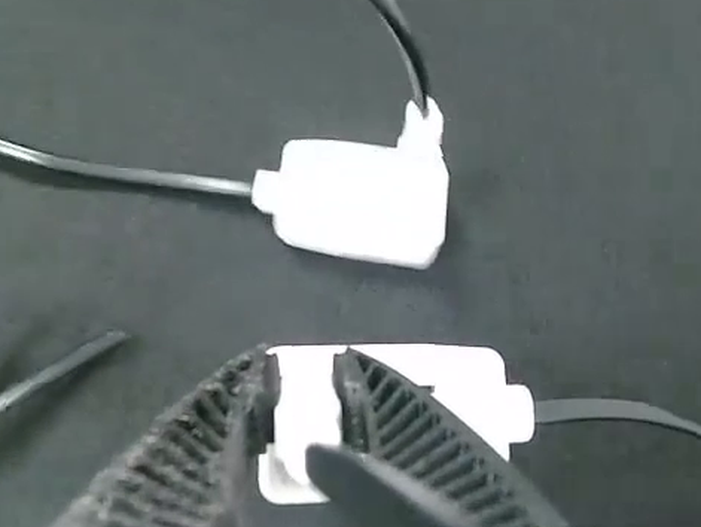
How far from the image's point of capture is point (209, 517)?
0.289ft

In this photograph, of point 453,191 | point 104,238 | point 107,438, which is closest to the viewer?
point 107,438

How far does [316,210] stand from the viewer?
0.662 ft

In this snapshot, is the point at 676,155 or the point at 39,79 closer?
the point at 39,79

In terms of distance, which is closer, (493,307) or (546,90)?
(493,307)

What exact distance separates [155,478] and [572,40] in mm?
223

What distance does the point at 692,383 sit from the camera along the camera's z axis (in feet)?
0.69

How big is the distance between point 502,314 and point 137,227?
11.5 cm

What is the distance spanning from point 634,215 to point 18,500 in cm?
20.5

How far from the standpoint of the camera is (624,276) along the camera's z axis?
22.0cm

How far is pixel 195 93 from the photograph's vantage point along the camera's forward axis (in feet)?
0.74

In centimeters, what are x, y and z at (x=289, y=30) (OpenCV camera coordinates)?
(-2.1, -8.1, 23.9)

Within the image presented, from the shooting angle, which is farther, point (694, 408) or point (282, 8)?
point (282, 8)

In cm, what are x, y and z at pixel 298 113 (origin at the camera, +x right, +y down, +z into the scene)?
(-1.7, -5.0, 22.7)

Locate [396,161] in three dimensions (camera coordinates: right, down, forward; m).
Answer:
(0.014, -0.031, 0.205)

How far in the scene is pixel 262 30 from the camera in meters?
0.24

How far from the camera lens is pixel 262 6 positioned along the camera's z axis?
241 millimetres

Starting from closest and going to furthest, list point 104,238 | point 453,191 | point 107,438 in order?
1. point 107,438
2. point 104,238
3. point 453,191

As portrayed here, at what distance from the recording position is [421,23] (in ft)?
0.81

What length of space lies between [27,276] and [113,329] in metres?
0.03

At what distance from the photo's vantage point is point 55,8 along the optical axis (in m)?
0.23

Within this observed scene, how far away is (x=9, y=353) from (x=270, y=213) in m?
0.08

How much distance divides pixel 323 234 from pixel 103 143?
0.08 metres
